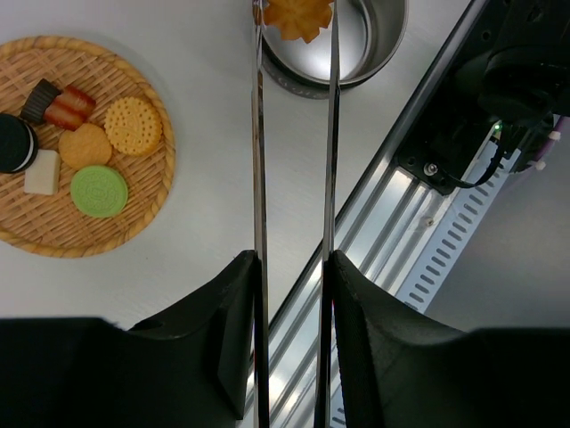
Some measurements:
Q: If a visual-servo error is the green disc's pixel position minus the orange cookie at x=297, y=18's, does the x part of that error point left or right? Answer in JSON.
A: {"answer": "left"}
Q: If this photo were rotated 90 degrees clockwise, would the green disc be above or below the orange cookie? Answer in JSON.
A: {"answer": "above"}
